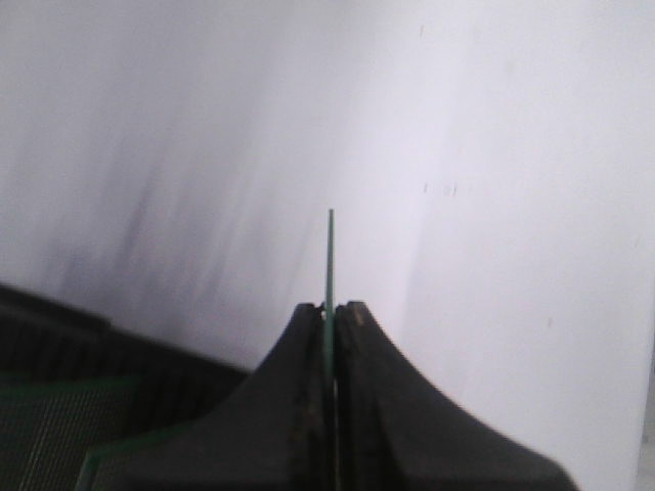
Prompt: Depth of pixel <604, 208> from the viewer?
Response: roughly 27.9 cm

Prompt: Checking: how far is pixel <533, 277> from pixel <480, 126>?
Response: roughly 8.8 cm

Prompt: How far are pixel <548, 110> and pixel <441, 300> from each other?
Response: roughly 12.5 cm

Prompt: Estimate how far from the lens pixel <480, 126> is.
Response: roughly 28.6 cm

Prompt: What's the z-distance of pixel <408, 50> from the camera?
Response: roughly 29.2 cm

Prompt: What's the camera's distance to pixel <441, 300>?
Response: roughly 26.6 cm

